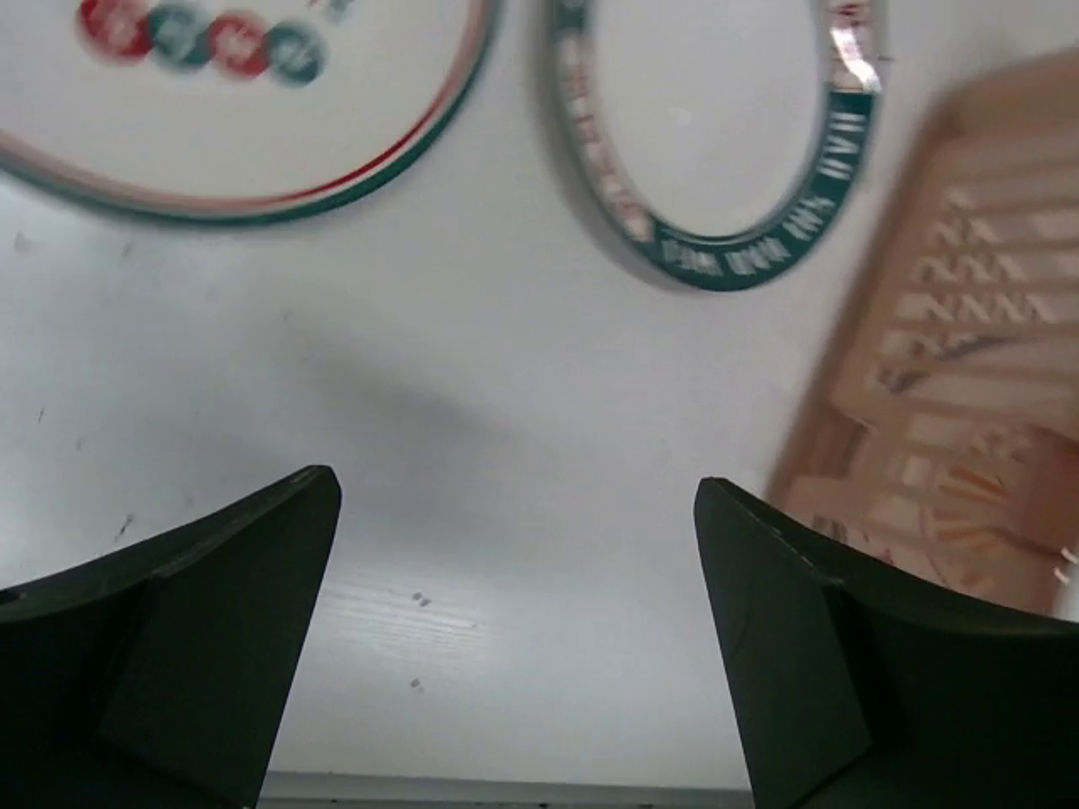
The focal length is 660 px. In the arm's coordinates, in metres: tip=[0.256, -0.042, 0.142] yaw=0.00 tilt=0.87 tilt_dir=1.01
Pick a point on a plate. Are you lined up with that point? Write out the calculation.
Plate: at (196, 110)
Where the gripper would land, going straight down: (352, 404)
Error right in the picture ≈ -0.047 m
Error up in the picture ≈ 0.098 m
Picture right, in the arm's axes = (cos(yaw), sin(yaw)) = (cos(0.00), sin(0.00)) = (1.000, 0.000)
Picture up, in the arm's axes = (-sin(yaw), cos(yaw)) = (0.000, 1.000)
Move = error right × picture right + error up × picture up = -0.047 × (1.000, 0.000) + 0.098 × (0.000, 1.000) = (-0.047, 0.098) m
Goal = tip + move = (0.256, -0.042) + (-0.047, 0.098) = (0.209, 0.056) m
Length of the move = √((-0.047)² + 0.098²) = 0.109 m
Lined up (within 0.02 m)? 0.109 ≥ 0.02, so no
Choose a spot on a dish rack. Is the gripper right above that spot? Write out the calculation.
Dish rack: at (931, 459)
Where the gripper would land, going straight down: (352, 404)
Error right in the picture ≈ 0.245 m
Error up in the picture ≈ -0.034 m
Picture right, in the arm's axes = (cos(yaw), sin(yaw)) = (cos(0.00), sin(0.00)) = (1.000, 0.000)
Picture up, in the arm's axes = (-sin(yaw), cos(yaw)) = (0.000, 1.000)
Move = error right × picture right + error up × picture up = 0.245 × (1.000, 0.000) + (-0.034) × (0.000, 1.000) = (0.245, -0.034) m
Goal = tip + move = (0.256, -0.042) + (0.245, -0.034) = (0.501, -0.076) m
Length of the move = √(0.245² + (-0.034)²) = 0.247 m
Lined up (within 0.02 m)? 0.247 ≥ 0.02, so no
